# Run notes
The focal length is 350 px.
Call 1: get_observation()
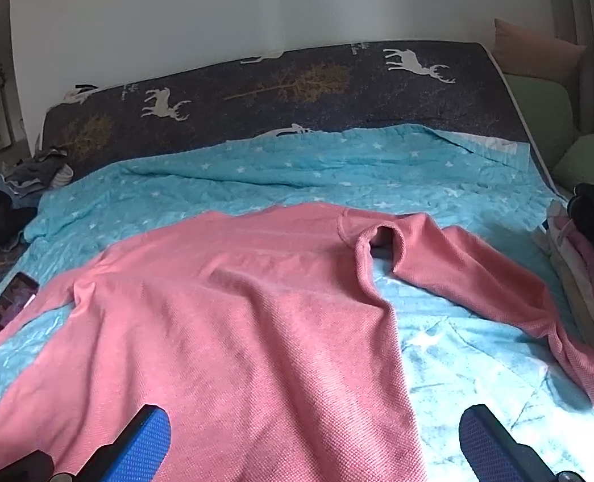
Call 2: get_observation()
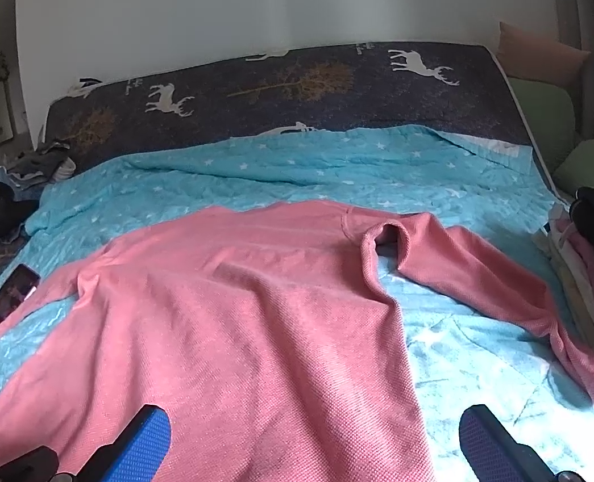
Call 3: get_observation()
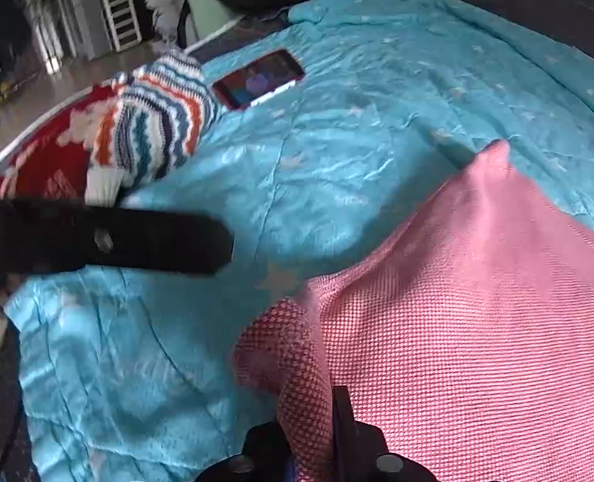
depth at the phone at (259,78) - 59 centimeters
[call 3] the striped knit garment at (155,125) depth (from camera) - 41 centimeters
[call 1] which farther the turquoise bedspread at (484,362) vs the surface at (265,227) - the surface at (265,227)
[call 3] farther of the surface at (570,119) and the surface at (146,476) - the surface at (570,119)
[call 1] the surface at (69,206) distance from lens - 106 centimeters
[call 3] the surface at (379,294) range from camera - 14 centimeters
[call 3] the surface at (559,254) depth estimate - 16 centimeters
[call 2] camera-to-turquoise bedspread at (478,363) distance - 22 centimeters
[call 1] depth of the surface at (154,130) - 123 centimeters
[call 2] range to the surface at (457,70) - 109 centimeters
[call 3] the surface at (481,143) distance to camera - 29 centimeters
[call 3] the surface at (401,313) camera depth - 13 centimeters
